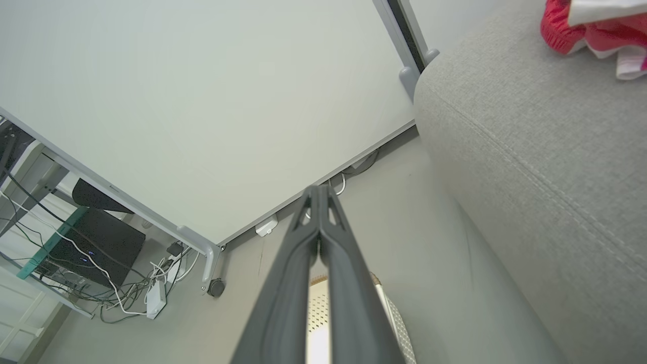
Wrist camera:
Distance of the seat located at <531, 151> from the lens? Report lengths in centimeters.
20.5

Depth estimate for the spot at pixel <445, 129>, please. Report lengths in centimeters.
33.3

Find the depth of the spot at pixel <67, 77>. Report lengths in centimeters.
60.3

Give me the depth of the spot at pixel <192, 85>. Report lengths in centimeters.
65.2

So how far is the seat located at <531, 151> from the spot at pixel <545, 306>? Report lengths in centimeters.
15.2

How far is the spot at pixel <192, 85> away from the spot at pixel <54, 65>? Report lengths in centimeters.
34.5

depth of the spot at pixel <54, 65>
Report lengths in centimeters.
58.5

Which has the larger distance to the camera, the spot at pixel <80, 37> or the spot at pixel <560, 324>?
spot at pixel <80, 37>

